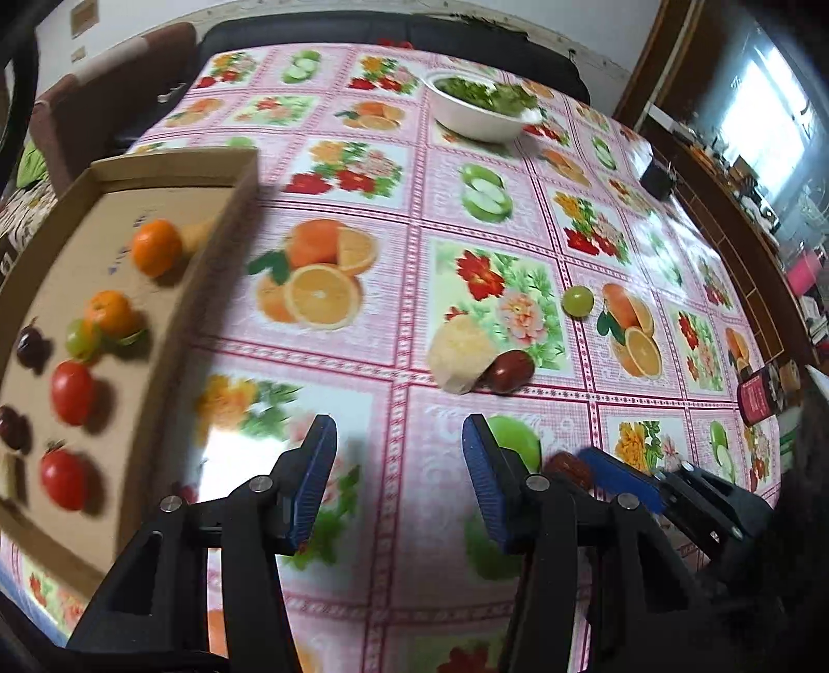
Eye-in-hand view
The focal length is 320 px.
Between the pale banana chunk located at <461, 351> and the cardboard tray located at <188, 174>, the one that comes first in depth is the pale banana chunk.
The physical width of the pale banana chunk located at <461, 351> comes out to 0.03 meters.
Seen from the camera, the green grape located at <576, 302> lies at a depth of 0.20 meters.
